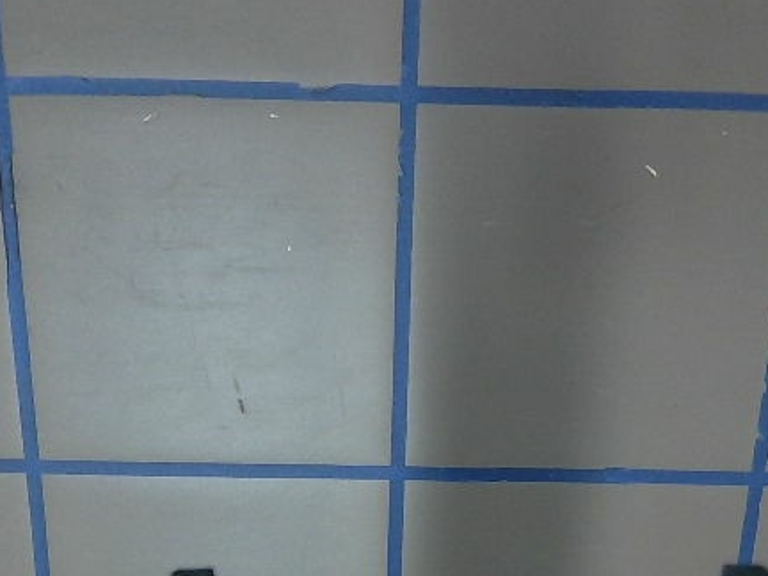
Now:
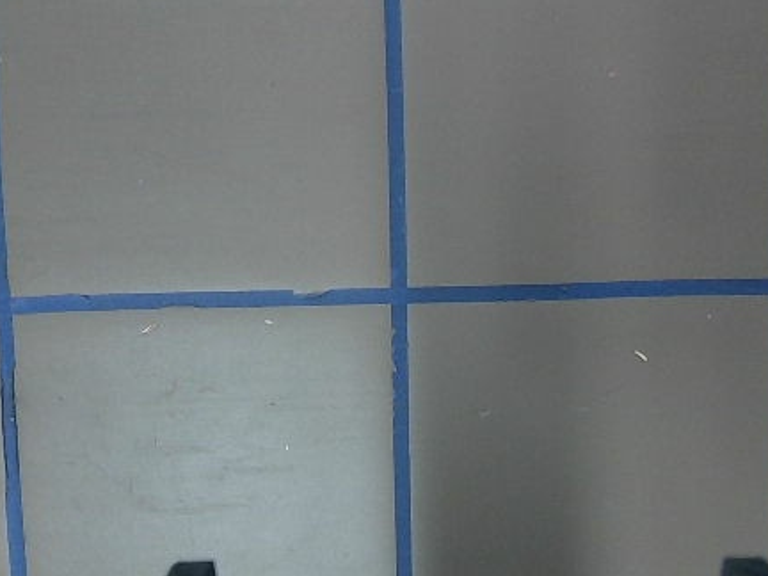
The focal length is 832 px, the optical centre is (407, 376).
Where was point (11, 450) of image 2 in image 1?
[11, 238]
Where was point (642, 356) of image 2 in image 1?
[653, 171]
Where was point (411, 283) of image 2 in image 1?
[422, 82]
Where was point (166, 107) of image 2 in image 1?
out of view
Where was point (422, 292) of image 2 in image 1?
[432, 92]
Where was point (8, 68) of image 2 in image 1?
out of view
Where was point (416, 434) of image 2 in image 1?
[419, 241]
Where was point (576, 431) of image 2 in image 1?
[579, 245]
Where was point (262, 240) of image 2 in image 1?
[268, 27]
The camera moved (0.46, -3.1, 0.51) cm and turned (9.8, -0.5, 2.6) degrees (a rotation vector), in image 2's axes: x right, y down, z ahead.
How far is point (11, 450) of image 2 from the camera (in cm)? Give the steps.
In image 1: (11, 238)
Lens distortion: small
Without the rotation = (11, 238) rotated by (-9.8, 0.5, -2.6) degrees = (22, 399)
Parallax in y = 399 − 450 = -51 px
Pixels from centre = 399 − 376 = 23 px
Depth = (focal length × move down − pixels from centre × move ahead) ÷ parallax = (832 × (-3.1) − 23 × 0.51) ÷ (-51) = (-2579.2 − 11.73) ÷ (-51) = -2590.93 ÷ (-51) = 50.8 cm
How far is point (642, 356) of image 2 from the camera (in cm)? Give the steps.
In image 1: (653, 171)
Lens distortion: small
Without the rotation = (653, 171) rotated by (-9.8, 0.5, -2.6) degrees = (648, 306)
Parallax in y = 306 − 356 = -50 px
Pixels from centre = 306 − 376 = -70 px
Depth = (focal length × move down − pixels from centre × move ahead) ÷ parallax = (832 × (-3.1) − (-70) × 0.51) ÷ (-50) = (-2579.2 − (-35.7)) ÷ (-50) = -2543.5 ÷ (-50) = 50.9 cm
